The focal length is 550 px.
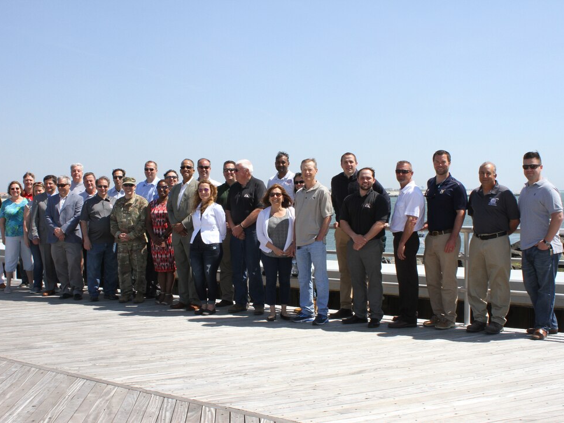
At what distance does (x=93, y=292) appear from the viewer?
789cm

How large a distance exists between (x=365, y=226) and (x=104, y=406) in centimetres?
336

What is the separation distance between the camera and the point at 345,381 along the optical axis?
4.06 metres

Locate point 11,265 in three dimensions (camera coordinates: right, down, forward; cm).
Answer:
(-444, 88, 899)

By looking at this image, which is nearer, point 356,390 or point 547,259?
point 356,390

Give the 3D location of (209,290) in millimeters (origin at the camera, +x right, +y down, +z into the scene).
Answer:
(-886, 972, 6741)

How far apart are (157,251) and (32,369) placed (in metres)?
3.25

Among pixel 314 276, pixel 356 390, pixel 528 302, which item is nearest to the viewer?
pixel 356 390

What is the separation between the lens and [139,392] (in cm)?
376

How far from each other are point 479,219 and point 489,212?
4.7 inches

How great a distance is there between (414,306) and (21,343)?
4.00 metres

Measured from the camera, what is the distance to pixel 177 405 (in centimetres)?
353

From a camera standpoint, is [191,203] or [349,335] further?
[191,203]

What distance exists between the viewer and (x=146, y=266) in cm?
766

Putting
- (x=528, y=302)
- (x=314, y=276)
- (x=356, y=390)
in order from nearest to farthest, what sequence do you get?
(x=356, y=390) < (x=314, y=276) < (x=528, y=302)

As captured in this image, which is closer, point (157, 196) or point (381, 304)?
point (381, 304)

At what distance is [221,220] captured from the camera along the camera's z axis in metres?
6.80

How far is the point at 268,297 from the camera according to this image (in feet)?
21.0

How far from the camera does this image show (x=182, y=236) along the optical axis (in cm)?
712

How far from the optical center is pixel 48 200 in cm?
822

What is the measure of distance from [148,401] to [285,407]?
2.95ft

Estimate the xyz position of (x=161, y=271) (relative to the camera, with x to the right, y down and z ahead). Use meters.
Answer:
(-1.64, 0.82, 7.49)

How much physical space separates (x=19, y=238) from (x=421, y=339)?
260 inches
